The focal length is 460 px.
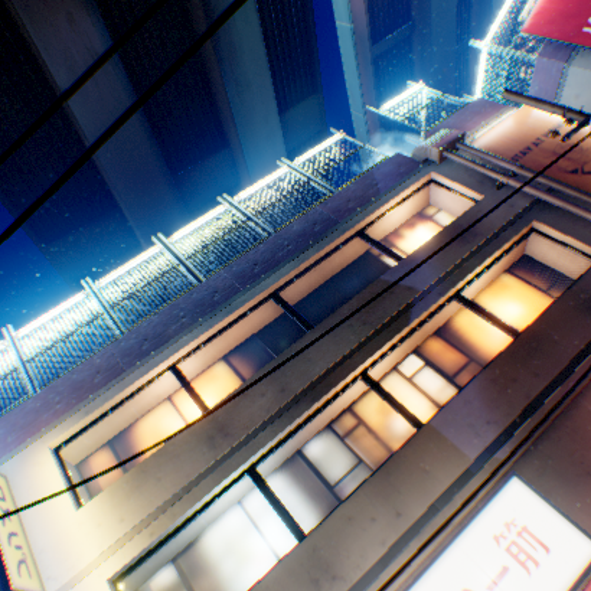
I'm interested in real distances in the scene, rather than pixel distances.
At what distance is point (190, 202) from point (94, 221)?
522cm

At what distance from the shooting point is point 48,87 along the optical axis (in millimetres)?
18364

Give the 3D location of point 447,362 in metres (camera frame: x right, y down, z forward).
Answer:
(3.28, 1.44, 10.03)

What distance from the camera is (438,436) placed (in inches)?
316

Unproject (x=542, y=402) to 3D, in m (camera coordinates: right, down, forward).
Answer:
(4.32, 1.87, 8.15)

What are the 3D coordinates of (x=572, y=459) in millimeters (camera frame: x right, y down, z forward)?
(4595, 2707, 7738)

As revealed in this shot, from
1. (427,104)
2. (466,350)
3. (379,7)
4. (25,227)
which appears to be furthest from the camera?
(379,7)

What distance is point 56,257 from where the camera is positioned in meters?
22.3

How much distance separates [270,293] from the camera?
432 inches

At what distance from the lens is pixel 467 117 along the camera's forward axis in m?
14.0

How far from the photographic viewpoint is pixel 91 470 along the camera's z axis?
382 inches

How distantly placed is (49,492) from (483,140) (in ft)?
43.6

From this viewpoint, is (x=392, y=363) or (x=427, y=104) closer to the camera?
(x=392, y=363)

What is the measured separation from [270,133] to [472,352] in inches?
722

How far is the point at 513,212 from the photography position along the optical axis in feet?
36.6

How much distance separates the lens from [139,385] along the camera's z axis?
9.83 meters

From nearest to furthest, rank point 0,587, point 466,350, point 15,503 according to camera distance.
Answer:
point 0,587 → point 15,503 → point 466,350

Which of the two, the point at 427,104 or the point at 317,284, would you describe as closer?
the point at 317,284

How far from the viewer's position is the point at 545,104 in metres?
9.51

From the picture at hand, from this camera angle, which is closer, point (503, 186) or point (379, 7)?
point (503, 186)

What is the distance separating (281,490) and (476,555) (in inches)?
138

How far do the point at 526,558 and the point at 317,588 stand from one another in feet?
10.3

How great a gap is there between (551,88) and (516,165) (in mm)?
6326
